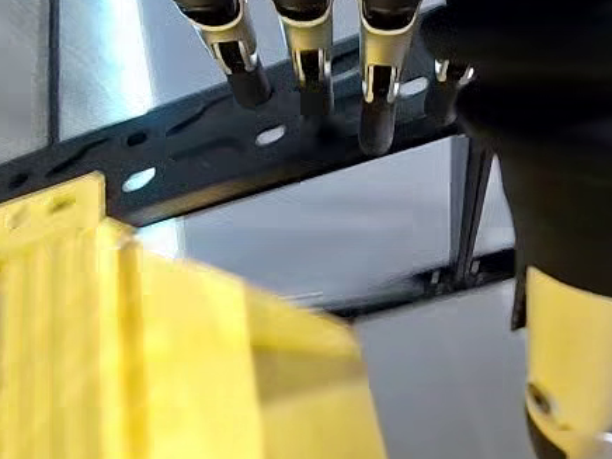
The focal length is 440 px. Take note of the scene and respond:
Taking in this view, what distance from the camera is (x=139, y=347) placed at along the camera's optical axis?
0.127 meters

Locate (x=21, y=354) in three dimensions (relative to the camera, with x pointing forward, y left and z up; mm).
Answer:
(132, 81, -36)

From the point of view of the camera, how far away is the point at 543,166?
5.7 centimetres

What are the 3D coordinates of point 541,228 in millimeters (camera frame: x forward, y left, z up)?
(72, -40, 0)

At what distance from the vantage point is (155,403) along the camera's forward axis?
125 millimetres

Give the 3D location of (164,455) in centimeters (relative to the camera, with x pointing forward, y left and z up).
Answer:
(12.3, 3.8, -6.2)

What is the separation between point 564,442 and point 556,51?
0.110m

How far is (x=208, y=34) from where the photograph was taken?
0.402 feet

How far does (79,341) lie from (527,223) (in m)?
0.119

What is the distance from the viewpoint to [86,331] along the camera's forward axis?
127mm

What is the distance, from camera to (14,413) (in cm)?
12.7

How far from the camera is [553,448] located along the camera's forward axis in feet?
0.393

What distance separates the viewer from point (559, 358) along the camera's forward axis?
0.317 feet

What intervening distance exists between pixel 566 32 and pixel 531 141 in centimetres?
1.3

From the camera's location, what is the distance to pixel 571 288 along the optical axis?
81mm

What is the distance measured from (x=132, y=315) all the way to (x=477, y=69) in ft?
0.367
